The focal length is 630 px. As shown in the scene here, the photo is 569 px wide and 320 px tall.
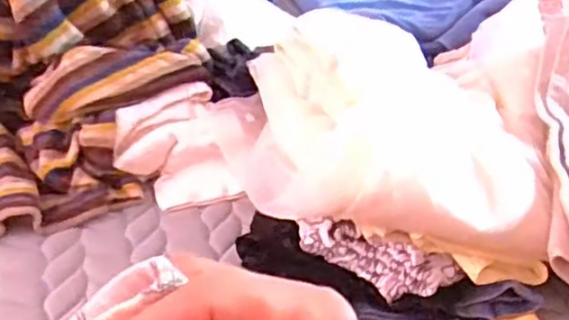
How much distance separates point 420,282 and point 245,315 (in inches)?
10.40

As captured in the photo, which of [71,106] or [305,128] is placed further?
[71,106]

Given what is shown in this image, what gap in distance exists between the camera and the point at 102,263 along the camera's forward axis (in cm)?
51.2

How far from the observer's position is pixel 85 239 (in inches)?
21.22

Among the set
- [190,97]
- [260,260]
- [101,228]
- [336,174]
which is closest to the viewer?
[336,174]

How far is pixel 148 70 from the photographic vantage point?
0.604 meters

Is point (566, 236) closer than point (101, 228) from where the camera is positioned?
Yes

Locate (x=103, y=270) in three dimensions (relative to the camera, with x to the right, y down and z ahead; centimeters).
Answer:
(-13.8, 8.6, 50.4)

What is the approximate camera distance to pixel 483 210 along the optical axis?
16.89 inches

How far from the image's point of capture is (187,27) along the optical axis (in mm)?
672

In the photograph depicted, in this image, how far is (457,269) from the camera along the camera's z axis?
0.446 meters

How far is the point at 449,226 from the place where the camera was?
1.379 ft

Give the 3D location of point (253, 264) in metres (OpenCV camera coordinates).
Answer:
(-0.023, 0.078, 0.475)

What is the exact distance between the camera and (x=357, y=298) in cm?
45.3

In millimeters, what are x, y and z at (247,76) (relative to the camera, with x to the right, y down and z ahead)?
(-34, -80, 626)

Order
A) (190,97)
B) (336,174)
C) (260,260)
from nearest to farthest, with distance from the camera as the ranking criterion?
(336,174) < (260,260) < (190,97)

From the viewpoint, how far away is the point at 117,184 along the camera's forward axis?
577 mm

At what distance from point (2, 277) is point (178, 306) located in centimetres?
36.0

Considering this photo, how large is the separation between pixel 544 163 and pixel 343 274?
0.182 meters

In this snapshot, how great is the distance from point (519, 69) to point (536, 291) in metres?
0.243

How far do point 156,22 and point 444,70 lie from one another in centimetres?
28.7

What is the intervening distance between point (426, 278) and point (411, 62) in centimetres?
26.1

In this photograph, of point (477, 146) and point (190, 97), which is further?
point (190, 97)
